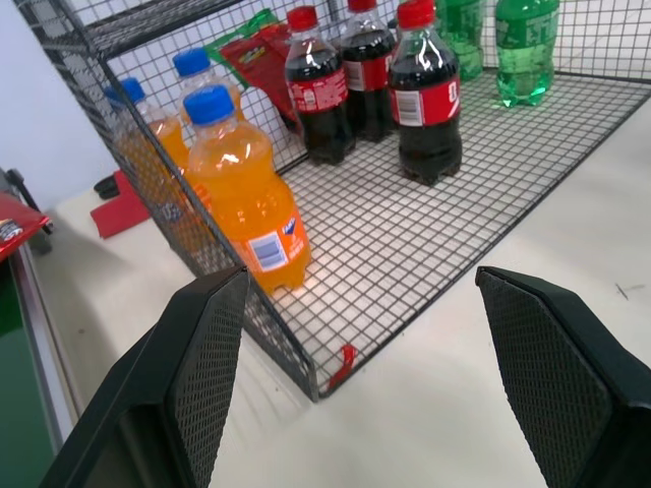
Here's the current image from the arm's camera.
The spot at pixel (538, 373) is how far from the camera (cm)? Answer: 7.6 cm
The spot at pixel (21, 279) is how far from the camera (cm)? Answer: 30.4 cm
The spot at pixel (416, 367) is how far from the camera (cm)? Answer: 24.9 cm
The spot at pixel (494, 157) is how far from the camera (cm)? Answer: 40.5 cm
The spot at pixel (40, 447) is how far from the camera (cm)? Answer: 18.5 cm
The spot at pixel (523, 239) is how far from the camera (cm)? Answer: 30.9 cm
